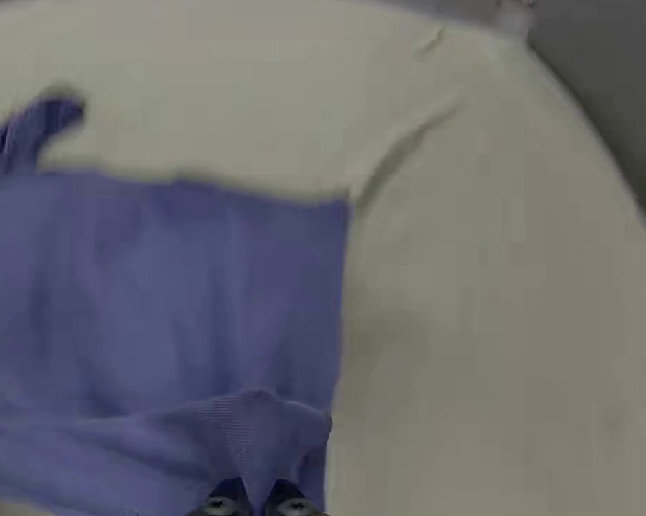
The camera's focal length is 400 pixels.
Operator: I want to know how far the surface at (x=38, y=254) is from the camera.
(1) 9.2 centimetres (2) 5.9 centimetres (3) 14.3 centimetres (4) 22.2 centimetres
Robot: (4) 22.2 centimetres
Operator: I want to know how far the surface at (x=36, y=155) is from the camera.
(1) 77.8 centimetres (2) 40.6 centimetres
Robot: (2) 40.6 centimetres
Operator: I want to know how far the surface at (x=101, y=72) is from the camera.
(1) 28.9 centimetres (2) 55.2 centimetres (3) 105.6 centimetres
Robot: (2) 55.2 centimetres
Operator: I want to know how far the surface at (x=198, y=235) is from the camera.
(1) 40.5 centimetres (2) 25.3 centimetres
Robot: (2) 25.3 centimetres
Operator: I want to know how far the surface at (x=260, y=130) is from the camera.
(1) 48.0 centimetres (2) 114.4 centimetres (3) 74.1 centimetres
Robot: (1) 48.0 centimetres
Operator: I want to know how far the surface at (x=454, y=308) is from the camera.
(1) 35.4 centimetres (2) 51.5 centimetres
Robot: (1) 35.4 centimetres
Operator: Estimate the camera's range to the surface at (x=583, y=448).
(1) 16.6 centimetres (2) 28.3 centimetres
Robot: (2) 28.3 centimetres
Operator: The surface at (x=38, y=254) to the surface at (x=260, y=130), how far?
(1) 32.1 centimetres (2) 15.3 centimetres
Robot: (1) 32.1 centimetres
